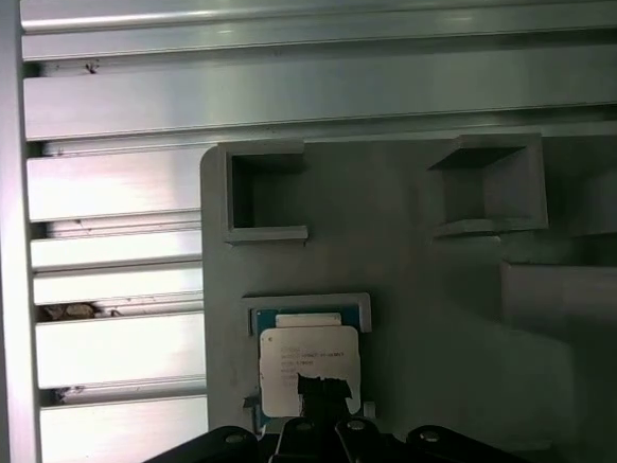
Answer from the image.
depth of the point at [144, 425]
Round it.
20 centimeters

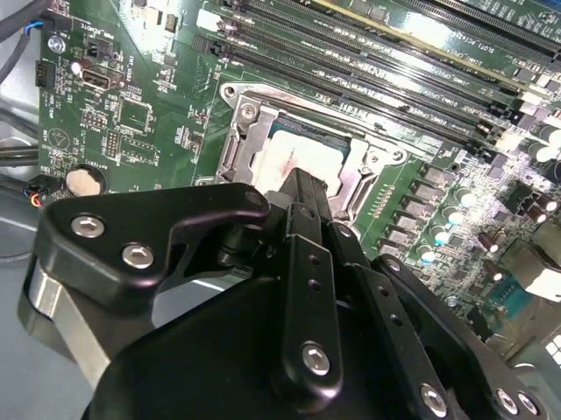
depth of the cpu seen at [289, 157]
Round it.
18 centimeters

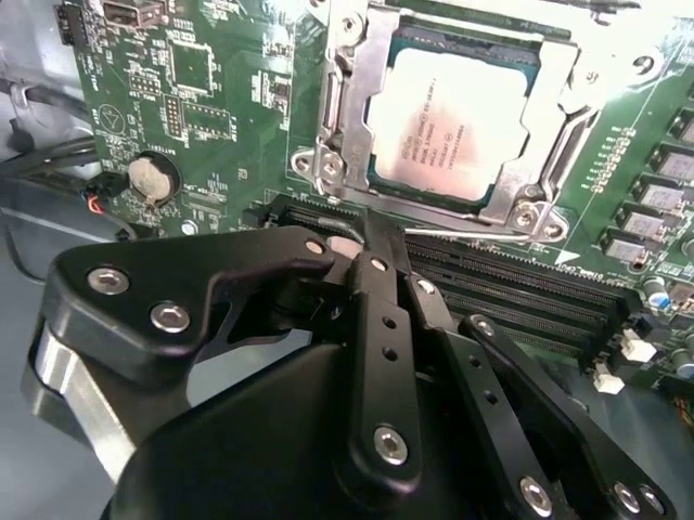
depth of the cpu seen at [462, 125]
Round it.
13 centimeters

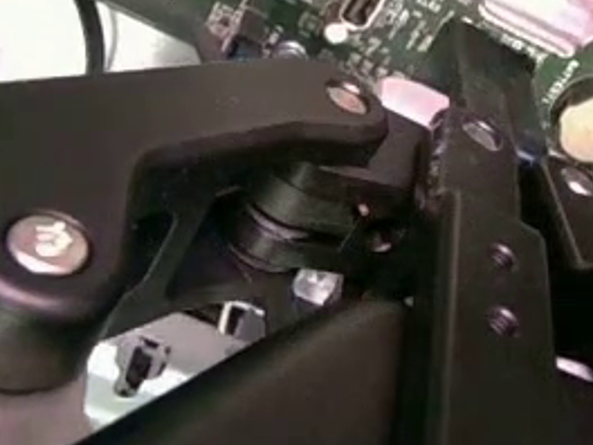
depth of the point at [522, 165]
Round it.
13 centimeters

